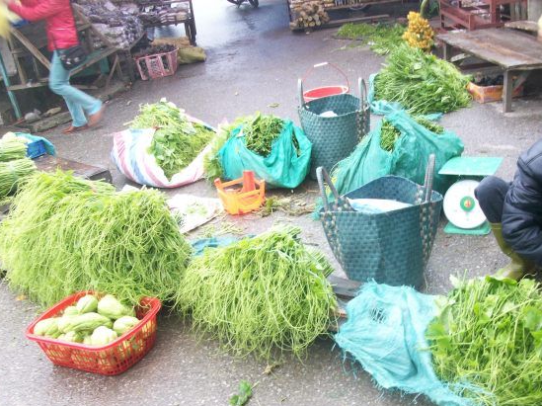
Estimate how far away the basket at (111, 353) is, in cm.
271.1
